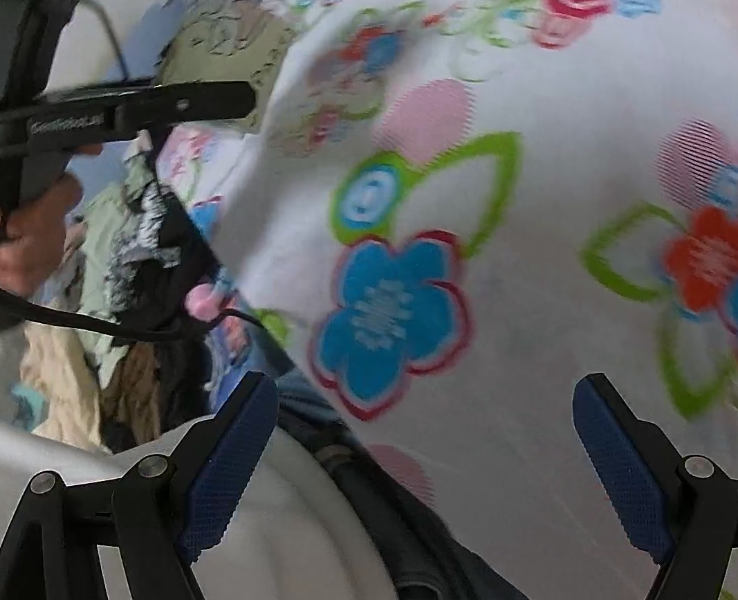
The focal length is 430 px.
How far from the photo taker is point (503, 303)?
0.160 m

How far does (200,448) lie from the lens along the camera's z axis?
8.3 centimetres

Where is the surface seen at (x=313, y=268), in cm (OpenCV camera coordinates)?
(-3.1, -1.7, 23.7)

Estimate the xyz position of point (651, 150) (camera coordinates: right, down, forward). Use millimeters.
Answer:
(109, -57, 132)

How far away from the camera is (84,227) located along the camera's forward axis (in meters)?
1.151

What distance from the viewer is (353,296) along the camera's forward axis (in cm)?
21.2

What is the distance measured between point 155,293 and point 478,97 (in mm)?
970

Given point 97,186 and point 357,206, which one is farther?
point 97,186

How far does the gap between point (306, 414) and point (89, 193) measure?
4.399ft

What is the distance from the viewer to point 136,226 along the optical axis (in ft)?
3.377

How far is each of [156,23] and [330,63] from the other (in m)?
1.305

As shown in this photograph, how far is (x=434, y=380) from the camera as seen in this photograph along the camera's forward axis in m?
0.172

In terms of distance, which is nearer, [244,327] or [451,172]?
[451,172]

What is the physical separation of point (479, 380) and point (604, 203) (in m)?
0.084

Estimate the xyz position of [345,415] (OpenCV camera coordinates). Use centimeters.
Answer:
(-1.2, 5.5, 19.7)

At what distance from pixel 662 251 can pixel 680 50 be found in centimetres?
9.9

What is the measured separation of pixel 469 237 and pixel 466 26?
0.141 m

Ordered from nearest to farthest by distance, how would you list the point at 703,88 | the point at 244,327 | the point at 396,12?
the point at 703,88
the point at 396,12
the point at 244,327

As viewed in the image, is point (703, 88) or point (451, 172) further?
point (451, 172)

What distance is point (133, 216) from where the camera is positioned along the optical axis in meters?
1.157

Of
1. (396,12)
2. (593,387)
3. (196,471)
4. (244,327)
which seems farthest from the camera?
(244,327)

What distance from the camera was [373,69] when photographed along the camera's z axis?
0.839 feet

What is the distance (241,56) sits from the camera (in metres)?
0.185
